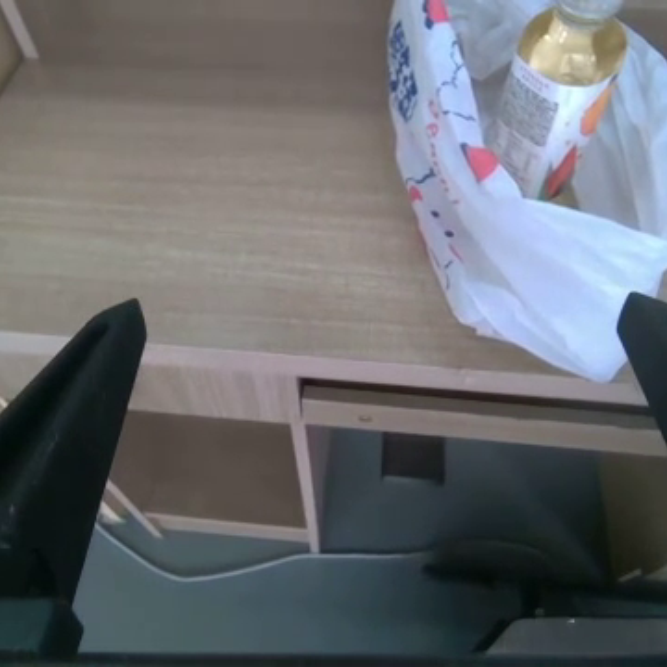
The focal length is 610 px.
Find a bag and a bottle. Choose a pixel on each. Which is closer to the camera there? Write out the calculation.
Bag: pixel (541, 265), depth: about 34.2 cm
Bottle: pixel (567, 63), depth: about 37.8 cm
Comparison: 34.2 < 37.8
Answer: bag
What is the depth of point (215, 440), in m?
0.988
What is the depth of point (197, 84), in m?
0.571
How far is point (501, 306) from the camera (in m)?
0.380
